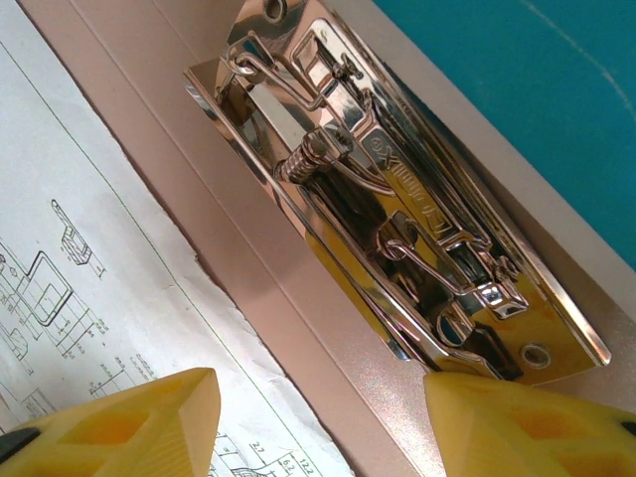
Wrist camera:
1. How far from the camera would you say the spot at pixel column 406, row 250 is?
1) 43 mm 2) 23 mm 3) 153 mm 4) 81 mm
4
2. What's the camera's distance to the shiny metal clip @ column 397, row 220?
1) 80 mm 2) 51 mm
1
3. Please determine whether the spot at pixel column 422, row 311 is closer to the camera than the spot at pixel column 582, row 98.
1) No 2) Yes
1
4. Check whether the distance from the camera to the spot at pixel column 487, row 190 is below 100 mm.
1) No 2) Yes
2
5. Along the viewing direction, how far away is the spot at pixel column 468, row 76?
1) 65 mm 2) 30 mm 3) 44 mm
1
